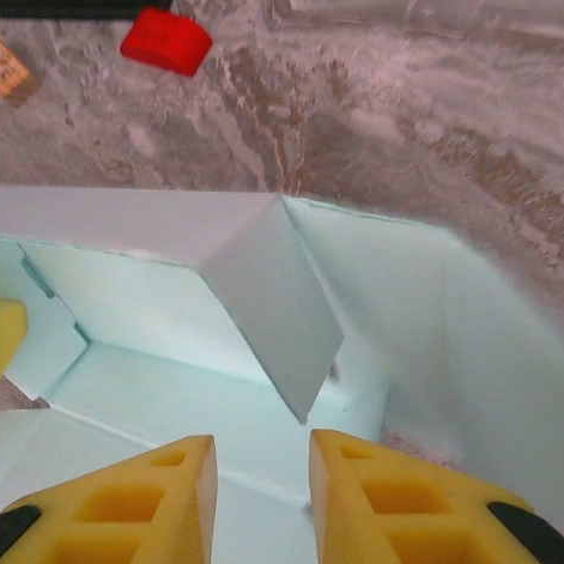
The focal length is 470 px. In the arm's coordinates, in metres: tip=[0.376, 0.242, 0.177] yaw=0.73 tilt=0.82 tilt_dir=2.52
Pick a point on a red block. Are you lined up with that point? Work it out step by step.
Red block: at (167, 41)
Where the gripper would land if it went straight down: (333, 451)
Offset right in the image: about -0.093 m
Offset up in the image: about 0.264 m
Image right, in the arm's axes = (cos(yaw), sin(yaw)) = (cos(0.73), sin(0.73)) = (0.745, 0.667)
Image up, in the arm's axes = (-sin(yaw), cos(yaw)) = (-0.667, 0.745)
Move = offset right * image right + offset up * image up = -0.093 * (0.745, 0.667) + 0.264 * (-0.667, 0.745) = (-0.245, 0.135) m
Target = tip + move = (0.376, 0.242) + (-0.245, 0.135) = (0.131, 0.377) m
Length of the move = sqrt((-0.245)^2 + 0.135^2) = 0.280 m
Lined up (within 0.02 m)? 0.280 >= 0.02, so no
